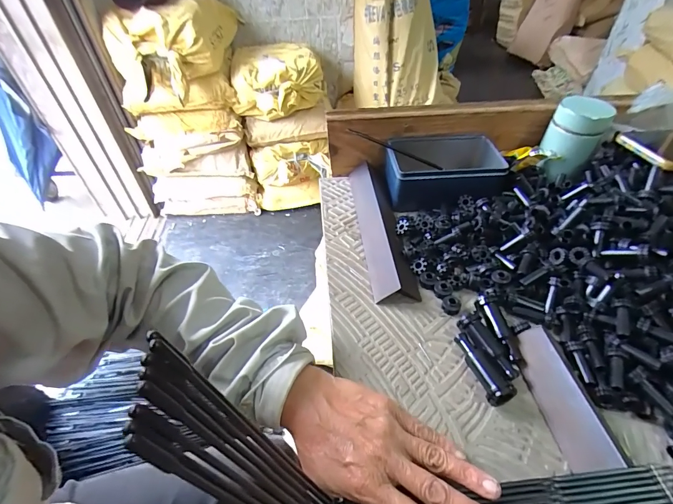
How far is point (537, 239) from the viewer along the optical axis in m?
0.391

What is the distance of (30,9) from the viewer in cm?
121.0

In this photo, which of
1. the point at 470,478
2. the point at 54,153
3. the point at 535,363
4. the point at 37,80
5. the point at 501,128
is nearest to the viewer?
the point at 470,478

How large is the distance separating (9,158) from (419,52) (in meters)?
2.066

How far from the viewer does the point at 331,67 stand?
1981 millimetres

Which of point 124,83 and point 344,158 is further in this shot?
point 124,83

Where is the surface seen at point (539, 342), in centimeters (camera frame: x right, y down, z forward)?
(18.4, 8.3, 32.1)

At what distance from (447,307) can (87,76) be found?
164.0 centimetres

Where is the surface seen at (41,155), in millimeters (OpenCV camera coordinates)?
(-1401, -461, 1678)

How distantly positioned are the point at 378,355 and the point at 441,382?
0.199 feet

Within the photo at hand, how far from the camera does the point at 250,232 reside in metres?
1.739

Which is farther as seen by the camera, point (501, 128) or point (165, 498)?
point (501, 128)

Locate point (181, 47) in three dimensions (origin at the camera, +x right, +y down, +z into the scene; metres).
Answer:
(-0.594, -0.788, 1.358)

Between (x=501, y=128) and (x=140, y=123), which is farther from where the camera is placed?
(x=140, y=123)

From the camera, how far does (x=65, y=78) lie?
1.346 meters

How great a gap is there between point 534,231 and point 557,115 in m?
0.192

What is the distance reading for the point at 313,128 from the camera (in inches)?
62.93

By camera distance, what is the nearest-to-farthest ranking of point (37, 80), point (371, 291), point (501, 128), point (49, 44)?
1. point (371, 291)
2. point (501, 128)
3. point (49, 44)
4. point (37, 80)

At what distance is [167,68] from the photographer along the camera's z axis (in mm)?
1373

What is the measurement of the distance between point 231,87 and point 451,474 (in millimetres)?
1650

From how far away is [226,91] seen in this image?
60.25 inches

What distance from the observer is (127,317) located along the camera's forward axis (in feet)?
0.979

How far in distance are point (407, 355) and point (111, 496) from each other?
406 mm
